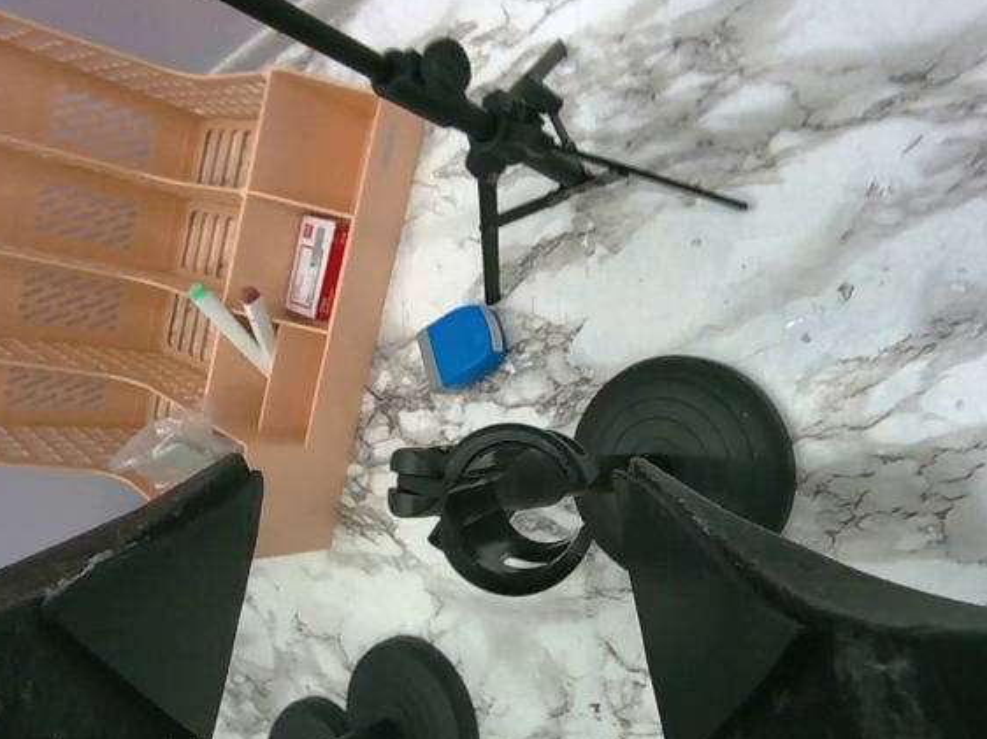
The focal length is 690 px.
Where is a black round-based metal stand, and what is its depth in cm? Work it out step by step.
Pixel: (692, 416)
Opposite edges: (602, 386), (795, 468)
Size in pixels = √((795 - 602)² + (468 - 386)²) = 210 px
Real size ≈ 10.1 cm
Depth = focal length × real size / size in pixels = 690 × 10.1 / 210 = 33.2 cm
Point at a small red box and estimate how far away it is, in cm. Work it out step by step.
Pixel: (322, 243)
Opposite edges: (305, 317), (327, 219)
Size in pixels = √((327 - 305)² + (317 - 219)²) = 100 px
Real size ≈ 7.0 cm
Depth = focal length × real size / size in pixels = 690 × 7.0 / 100 = 48.3 cm
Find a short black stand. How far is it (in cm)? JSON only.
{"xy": [427, 83], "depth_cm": 26.2}
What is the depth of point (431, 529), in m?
0.454
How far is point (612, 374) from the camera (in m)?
0.374
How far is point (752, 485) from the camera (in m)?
0.307
